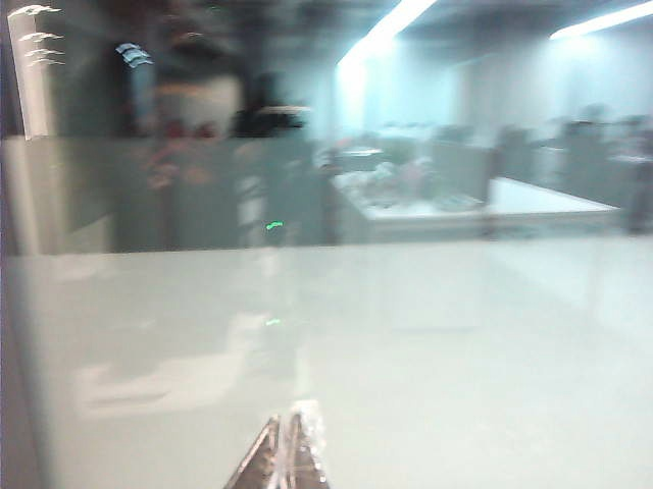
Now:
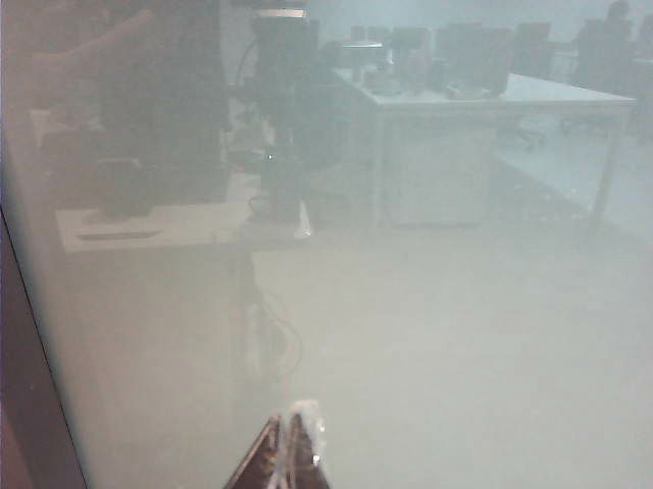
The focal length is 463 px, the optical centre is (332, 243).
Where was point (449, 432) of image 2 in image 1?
out of view
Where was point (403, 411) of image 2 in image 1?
out of view
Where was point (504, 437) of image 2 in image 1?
out of view
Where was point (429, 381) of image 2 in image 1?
out of view
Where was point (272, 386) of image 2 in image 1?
out of view
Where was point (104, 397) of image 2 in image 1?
out of view
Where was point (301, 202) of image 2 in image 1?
hidden
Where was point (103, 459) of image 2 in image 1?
out of view
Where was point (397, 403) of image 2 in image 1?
out of view
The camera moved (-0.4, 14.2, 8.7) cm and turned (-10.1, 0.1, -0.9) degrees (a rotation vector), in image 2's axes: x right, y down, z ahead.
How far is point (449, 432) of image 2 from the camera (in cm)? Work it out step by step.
Match in image 1: out of view, so can't triangulate
Depth ≈ 42.8 cm
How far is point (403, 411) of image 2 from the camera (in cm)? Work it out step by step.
Match in image 1: out of view, so can't triangulate
Depth ≈ 41.3 cm
